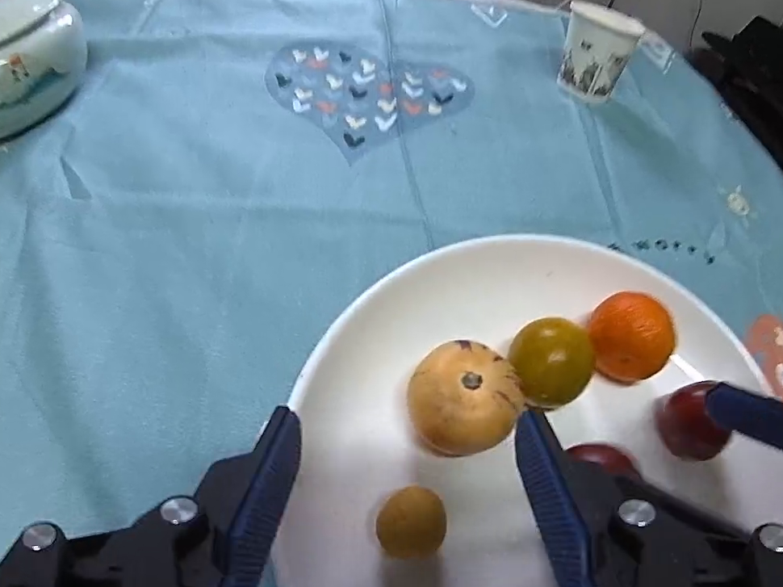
Q1. If the arm picks up objects in order from the right of the image to the left, which does it grab first, the tan fruit @ (x=462, y=394) or the red tomato @ (x=686, y=426)?
A1. the red tomato

Q2. Would a leftward swipe starting at the red tomato @ (x=686, y=426), as seen by the camera, head toward the pale ceramic jar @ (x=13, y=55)?
A2. yes

Q3. In the image, which direction should the pale ceramic jar be nudged to increase its distance from the tan fruit @ (x=462, y=394), left or right?
A3. left

Q4. If the picture were flipped upside down, would the pale ceramic jar be below the red tomato @ (x=686, y=426)?
A4. yes

